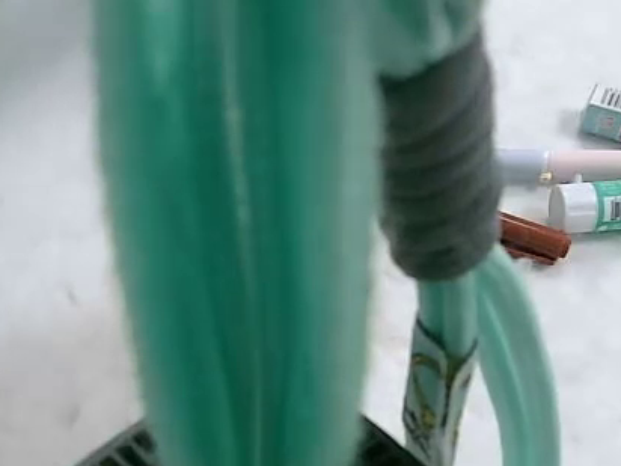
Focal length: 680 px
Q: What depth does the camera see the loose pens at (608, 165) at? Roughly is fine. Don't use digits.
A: thirty centimetres
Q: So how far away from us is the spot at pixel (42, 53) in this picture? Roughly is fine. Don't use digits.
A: thirty-eight centimetres
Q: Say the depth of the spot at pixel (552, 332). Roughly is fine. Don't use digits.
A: twenty-six centimetres
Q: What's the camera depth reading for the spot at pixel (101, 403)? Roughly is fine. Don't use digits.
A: twenty-five centimetres
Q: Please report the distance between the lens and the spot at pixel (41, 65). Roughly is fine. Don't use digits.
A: thirty-seven centimetres
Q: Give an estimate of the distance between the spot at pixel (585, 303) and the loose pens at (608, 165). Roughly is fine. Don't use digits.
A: six centimetres
